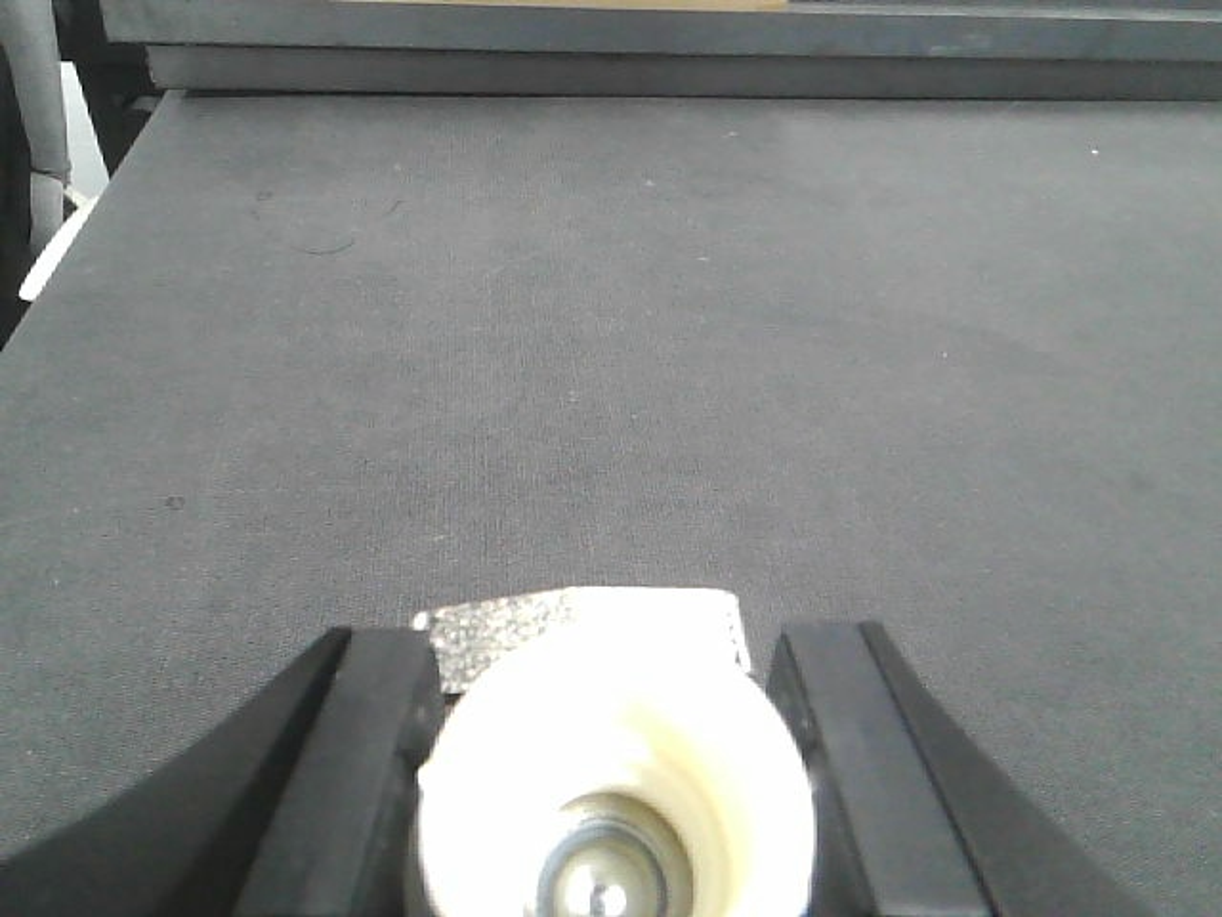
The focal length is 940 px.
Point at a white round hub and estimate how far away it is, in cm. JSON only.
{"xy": [611, 786], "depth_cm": 10.7}
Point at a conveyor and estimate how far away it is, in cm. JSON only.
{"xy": [611, 344], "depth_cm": 58.3}
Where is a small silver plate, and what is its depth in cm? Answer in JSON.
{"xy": [478, 633], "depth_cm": 14.8}
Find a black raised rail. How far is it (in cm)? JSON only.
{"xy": [652, 75], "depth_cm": 86.3}
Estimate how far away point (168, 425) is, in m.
0.51
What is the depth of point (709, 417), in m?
0.53
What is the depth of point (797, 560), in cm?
45.0
